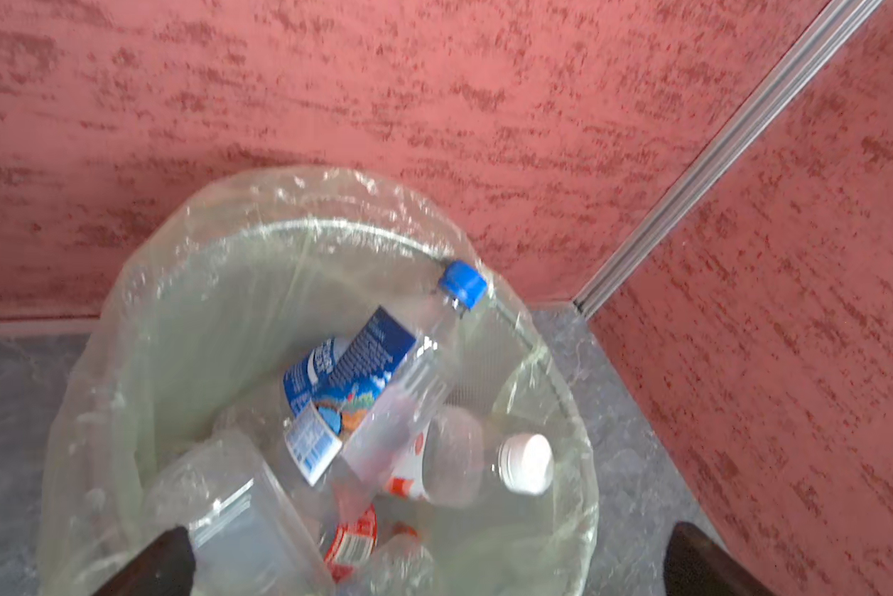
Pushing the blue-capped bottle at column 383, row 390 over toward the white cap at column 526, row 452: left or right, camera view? right
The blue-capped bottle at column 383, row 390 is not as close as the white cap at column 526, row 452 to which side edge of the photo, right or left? right
